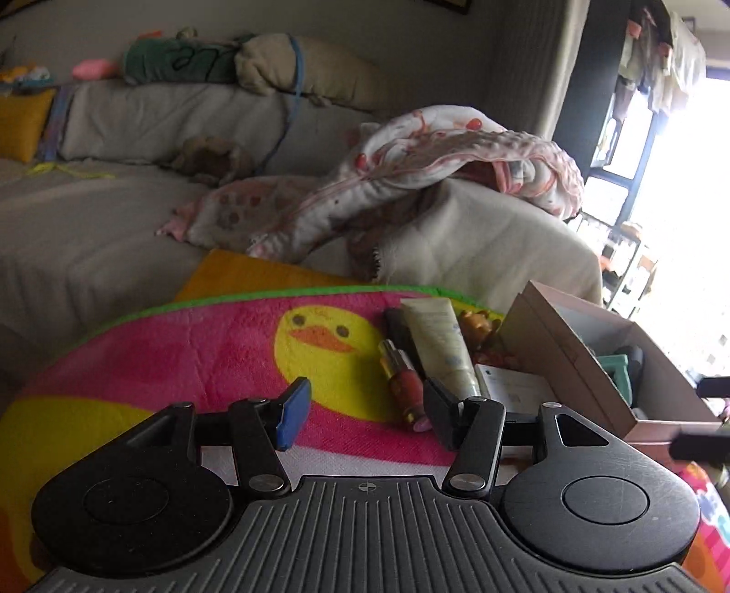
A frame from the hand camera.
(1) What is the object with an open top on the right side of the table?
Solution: It is an open cardboard box with a few things inside.
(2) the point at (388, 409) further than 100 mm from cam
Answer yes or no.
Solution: Yes
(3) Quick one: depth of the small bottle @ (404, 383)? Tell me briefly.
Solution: Its depth is about 211 mm.
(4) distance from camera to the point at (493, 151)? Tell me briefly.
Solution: 366 mm.
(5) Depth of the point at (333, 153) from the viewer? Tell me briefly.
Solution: Depth: 887 mm.
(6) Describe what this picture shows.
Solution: A black robot gripper is in front of a table with a colourful cloth and small items on it, with a messy covered sofa behind and a bright window to the right.
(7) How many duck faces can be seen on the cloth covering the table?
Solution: One duck face.
